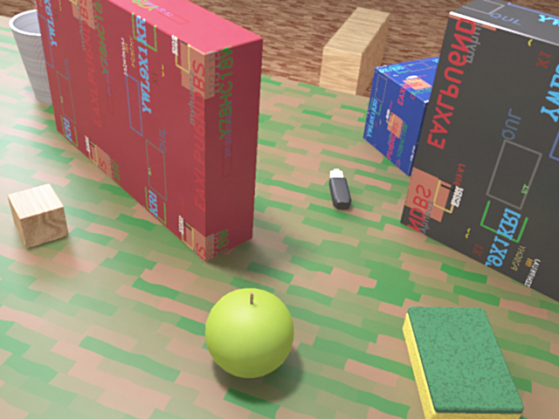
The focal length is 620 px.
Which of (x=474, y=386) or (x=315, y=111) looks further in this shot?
(x=315, y=111)

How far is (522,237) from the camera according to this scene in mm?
518

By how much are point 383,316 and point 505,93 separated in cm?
19.8

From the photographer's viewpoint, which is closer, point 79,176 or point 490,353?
point 490,353

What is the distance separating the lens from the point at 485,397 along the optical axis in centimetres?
40.9

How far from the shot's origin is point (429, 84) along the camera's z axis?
2.110 ft

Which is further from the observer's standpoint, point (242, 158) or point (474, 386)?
point (242, 158)

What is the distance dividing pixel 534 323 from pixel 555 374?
5.1 centimetres

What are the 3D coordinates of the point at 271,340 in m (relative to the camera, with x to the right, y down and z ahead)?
(-0.006, 0.087, 0.409)

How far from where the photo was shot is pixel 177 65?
44.9 cm

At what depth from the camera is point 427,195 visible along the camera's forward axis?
56.1 centimetres

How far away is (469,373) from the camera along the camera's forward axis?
424 mm

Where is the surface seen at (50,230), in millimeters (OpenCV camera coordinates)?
(-199, 19, 535)

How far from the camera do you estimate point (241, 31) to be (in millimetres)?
454

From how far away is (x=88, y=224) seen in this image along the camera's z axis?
56.3 centimetres

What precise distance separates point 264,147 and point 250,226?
16.5 centimetres

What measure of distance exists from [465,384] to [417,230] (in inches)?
7.72
